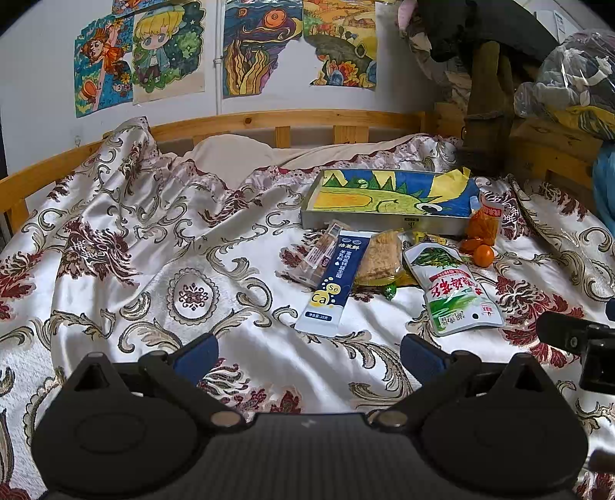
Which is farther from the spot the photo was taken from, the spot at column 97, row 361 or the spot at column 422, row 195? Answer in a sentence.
It's the spot at column 422, row 195.
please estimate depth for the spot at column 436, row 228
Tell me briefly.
Somewhere near 17.3 inches.
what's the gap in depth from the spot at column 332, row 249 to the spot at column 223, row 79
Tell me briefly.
By about 13.8 inches.
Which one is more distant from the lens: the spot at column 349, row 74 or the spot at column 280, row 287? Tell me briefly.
The spot at column 349, row 74.
